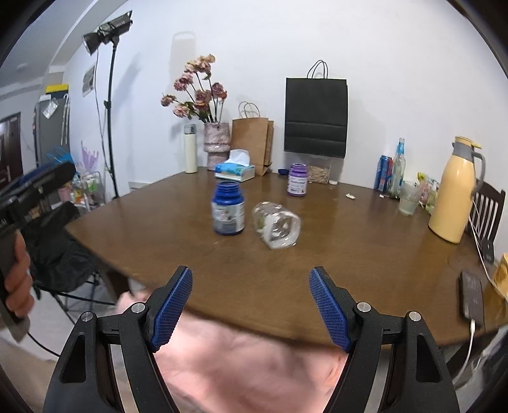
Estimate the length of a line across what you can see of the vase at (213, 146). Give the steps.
Real size ≈ 12.5 cm
Edges: (204, 146), (230, 146)
Size in pixels = 230 - 204 = 26 px
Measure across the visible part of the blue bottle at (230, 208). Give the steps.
Real size ≈ 6.2 cm
Edges: (211, 208), (243, 208)
Size in pixels = 243 - 211 = 32 px
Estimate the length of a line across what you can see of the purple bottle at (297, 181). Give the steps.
Real size ≈ 10.5 cm
Edges: (296, 196), (299, 163)
Size in pixels = √((299 - 296)² + (196 - 163)²) = 33 px
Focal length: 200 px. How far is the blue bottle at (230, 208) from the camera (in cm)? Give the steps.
Depth = focal length × real size / size in pixels = 200 × 6.2 / 32 = 38.8 cm
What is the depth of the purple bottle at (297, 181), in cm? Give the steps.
Depth = focal length × real size / size in pixels = 200 × 10.5 / 33 = 63.6 cm
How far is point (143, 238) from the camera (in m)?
0.368
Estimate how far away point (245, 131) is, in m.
0.845
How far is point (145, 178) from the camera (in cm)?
128.6
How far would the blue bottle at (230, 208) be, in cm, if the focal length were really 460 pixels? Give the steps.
Depth = focal length × real size / size in pixels = 460 × 6.2 / 32 = 89.1 cm
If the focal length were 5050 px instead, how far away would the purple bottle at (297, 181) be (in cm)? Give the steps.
Depth = focal length × real size / size in pixels = 5050 × 10.5 / 33 = 1606.8 cm
